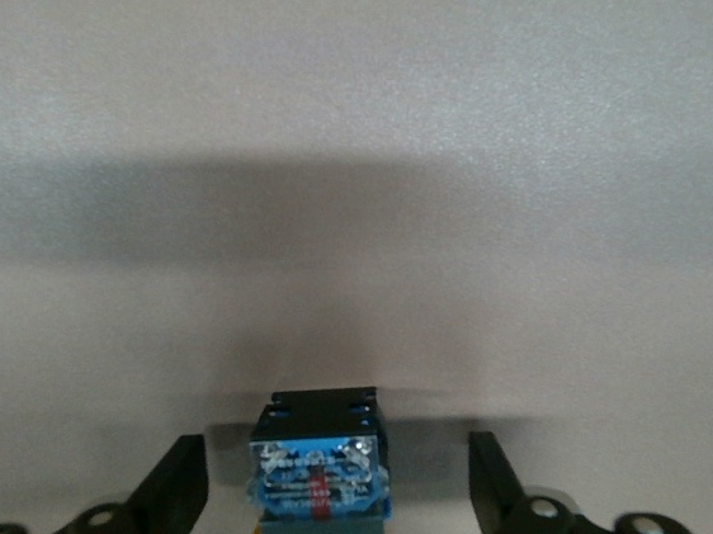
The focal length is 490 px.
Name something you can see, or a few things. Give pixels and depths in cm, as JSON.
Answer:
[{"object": "button", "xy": [321, 469], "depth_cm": 12.3}]

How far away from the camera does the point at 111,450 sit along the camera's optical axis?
152 mm

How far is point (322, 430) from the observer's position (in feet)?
0.412

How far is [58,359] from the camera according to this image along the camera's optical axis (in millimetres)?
146

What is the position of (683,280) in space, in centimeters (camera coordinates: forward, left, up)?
(13.4, -9.2, -0.4)

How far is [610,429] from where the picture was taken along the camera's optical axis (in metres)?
0.144

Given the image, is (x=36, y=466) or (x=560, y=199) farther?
(x=36, y=466)

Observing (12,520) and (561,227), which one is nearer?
(561,227)

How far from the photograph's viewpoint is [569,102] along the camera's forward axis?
126 mm

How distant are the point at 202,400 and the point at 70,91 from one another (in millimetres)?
92

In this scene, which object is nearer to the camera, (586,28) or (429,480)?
(586,28)

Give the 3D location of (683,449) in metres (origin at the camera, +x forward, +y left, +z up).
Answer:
(0.144, -0.099, -0.055)

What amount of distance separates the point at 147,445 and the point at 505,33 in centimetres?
15.5

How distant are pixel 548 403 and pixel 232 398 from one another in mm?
94

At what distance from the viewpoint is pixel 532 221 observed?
0.132 metres

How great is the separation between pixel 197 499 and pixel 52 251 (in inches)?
3.25

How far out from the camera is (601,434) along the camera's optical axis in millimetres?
144

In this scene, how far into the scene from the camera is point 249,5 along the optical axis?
0.408ft
